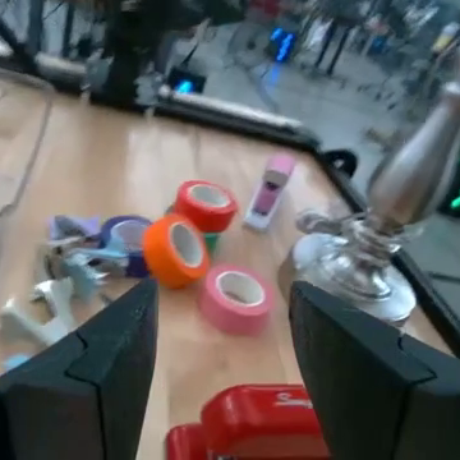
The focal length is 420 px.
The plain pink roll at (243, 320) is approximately 5.8 cm in width.
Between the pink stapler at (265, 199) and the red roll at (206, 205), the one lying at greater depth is the pink stapler.
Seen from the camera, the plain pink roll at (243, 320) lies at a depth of 33.3 cm.
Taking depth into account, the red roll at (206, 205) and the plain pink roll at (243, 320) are 12.4 cm apart.
